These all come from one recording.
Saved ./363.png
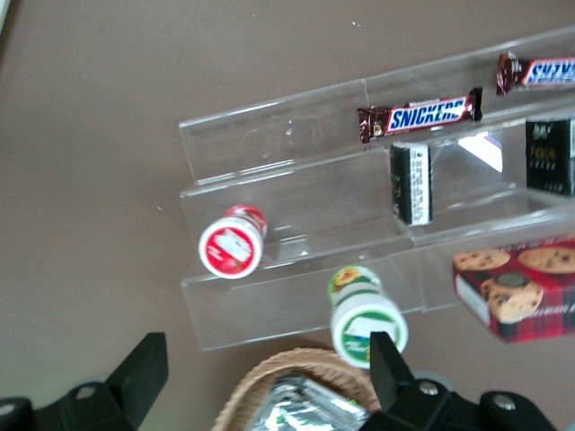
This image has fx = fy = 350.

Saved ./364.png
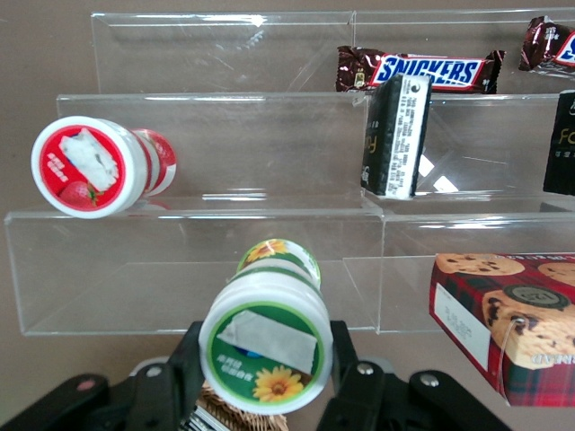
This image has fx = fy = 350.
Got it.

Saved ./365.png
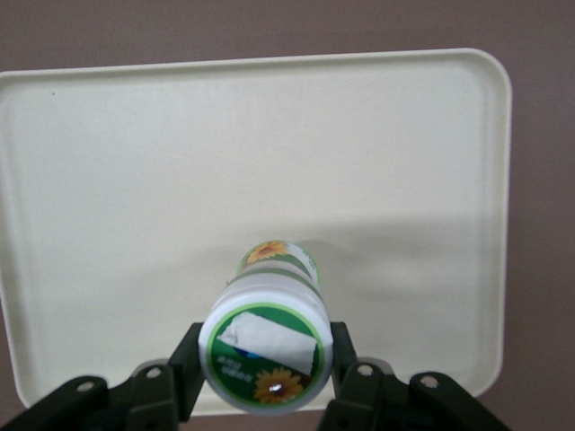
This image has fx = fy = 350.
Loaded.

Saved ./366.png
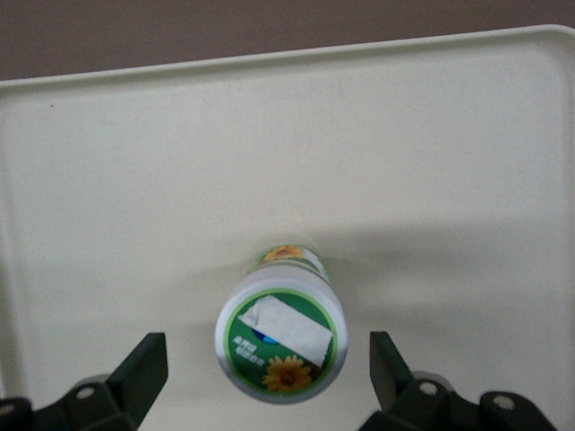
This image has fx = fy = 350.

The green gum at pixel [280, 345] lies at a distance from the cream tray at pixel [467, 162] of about 6 inches.
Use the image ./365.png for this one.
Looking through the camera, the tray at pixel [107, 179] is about 10 inches away.
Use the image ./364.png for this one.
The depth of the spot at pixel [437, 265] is 8 inches.
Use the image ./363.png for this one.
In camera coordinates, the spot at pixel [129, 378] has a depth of 4 inches.
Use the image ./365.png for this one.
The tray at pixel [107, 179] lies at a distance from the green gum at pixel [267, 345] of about 8 inches.
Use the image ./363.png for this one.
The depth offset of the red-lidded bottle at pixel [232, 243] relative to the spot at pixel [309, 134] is -6 inches.
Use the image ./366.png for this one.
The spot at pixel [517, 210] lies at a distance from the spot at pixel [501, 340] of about 3 inches.
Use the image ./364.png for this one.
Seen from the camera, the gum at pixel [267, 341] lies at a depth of 5 inches.
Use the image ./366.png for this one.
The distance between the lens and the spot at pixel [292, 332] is 6 inches.
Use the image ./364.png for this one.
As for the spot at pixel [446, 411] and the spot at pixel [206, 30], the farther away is the spot at pixel [206, 30].
